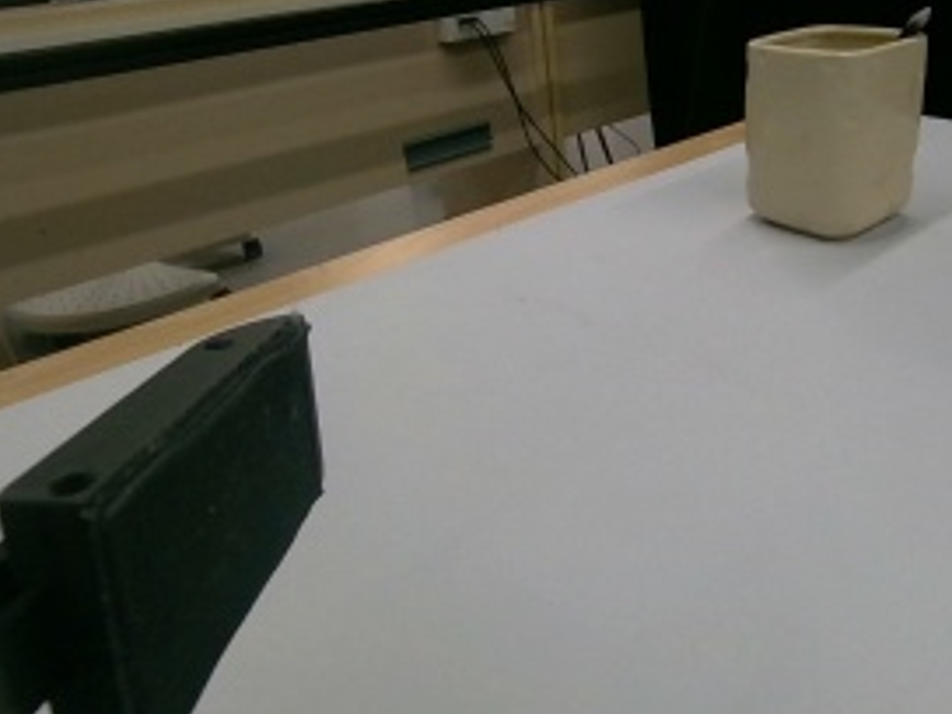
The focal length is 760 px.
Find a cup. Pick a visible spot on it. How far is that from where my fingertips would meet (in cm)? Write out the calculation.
Where the fingertips would meet: pixel (657, 347), depth ~ 11.4 cm
Cup: pixel (831, 124), depth ~ 40.8 cm
Forward = object depth - fingertip depth = 40.8 - 11.4 = 29.4 cm
Right of the fingertips ~ 11.9 cm
Down from the fingertips ~ -10.1 cm
Distance = sqrt(forward**2 + right**2 + down**2) = sqrt(29.4**2 + 11.9**2 + (-10.1)**2) = 33.3 cm
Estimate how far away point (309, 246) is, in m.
2.17
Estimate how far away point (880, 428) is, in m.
0.29
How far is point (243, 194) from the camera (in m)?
1.39
